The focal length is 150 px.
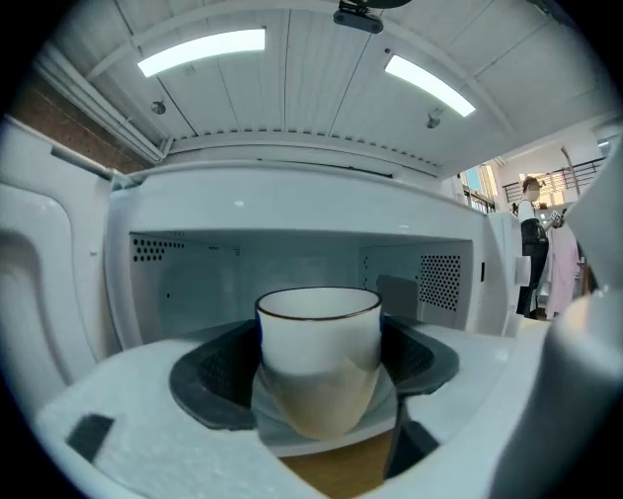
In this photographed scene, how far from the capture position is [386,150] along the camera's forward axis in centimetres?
225.5

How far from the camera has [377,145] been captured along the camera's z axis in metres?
2.208

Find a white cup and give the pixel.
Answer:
[319,366]

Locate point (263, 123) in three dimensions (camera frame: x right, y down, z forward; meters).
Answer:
(-0.734, -1.907, 1.796)

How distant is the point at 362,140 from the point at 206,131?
102.93 inches

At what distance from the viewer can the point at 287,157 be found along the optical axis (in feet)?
7.518

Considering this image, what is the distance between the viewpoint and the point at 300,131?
2022 mm

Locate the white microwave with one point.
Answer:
[193, 275]

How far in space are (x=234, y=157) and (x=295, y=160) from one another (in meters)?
1.058

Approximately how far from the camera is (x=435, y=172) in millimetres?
2431

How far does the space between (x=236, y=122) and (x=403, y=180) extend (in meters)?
2.986

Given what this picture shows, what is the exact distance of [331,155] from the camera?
228.9 cm

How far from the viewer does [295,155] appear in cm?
226.7

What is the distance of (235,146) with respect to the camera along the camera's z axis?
79.41 inches

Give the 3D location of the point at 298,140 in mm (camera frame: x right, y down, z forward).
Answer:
(-208, -1718, 2048)

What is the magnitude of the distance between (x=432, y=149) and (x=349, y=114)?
5.760 feet
